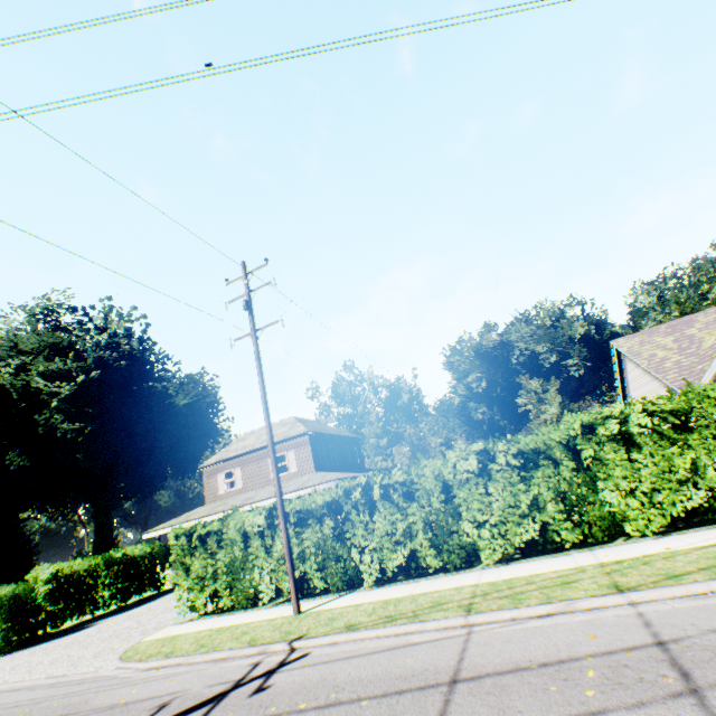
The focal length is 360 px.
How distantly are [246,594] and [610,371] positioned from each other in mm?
79245

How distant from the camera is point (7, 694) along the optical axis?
9.85 m

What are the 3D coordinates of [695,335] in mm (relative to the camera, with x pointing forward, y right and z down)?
(20109, 18947, -1288)

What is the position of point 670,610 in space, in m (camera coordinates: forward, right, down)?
(5.41, 4.73, 3.81)

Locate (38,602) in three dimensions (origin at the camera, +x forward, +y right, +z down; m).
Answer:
(17.44, -15.56, 11.91)

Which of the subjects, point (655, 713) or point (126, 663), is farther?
point (126, 663)

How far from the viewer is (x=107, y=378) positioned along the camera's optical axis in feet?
155

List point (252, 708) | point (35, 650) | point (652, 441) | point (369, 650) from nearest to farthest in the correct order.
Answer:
1. point (252, 708)
2. point (369, 650)
3. point (652, 441)
4. point (35, 650)

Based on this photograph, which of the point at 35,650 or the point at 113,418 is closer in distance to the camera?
the point at 35,650

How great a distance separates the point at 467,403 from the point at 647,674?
174 feet

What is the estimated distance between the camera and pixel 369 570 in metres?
10.7

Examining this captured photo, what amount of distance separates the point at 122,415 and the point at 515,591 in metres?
53.0

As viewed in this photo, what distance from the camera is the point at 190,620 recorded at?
12719mm

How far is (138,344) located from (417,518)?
5337 centimetres

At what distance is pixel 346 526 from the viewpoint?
1145 centimetres

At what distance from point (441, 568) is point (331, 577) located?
3440mm

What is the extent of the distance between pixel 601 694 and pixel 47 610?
24.8 m

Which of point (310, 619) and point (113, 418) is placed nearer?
point (310, 619)

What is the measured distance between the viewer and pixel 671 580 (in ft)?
20.0

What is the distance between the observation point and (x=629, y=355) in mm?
21094

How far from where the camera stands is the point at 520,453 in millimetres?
10406

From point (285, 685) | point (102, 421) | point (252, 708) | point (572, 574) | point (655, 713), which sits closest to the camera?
point (655, 713)

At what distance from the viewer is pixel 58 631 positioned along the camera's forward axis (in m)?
18.7
